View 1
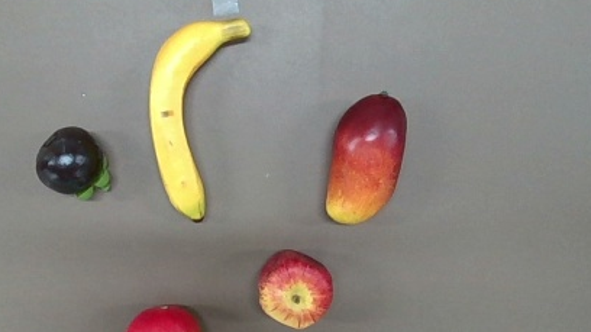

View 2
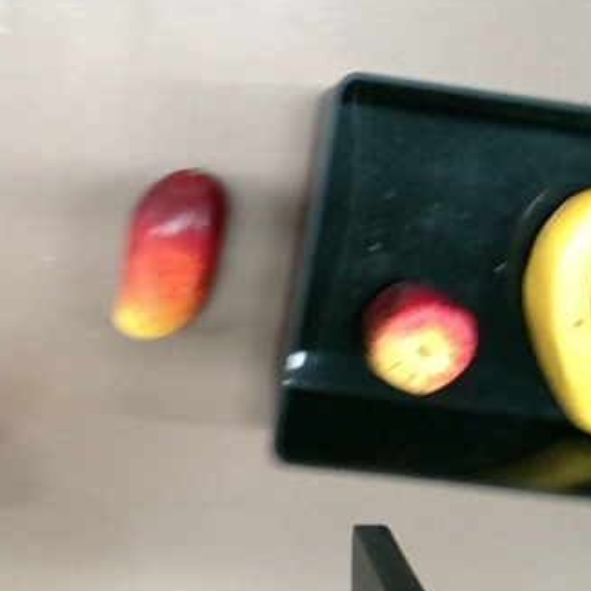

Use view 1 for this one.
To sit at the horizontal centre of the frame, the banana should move right.
